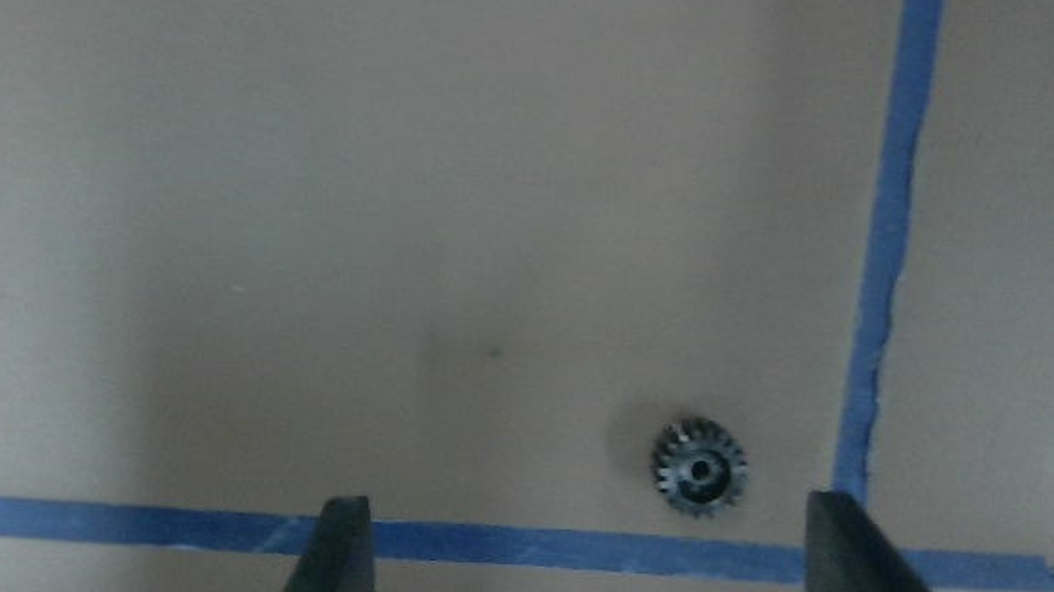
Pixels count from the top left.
What's the small toothed steel gear at (701,463)'s width? Roughly is fine. Reply in plain English.
Something like 1 inch.
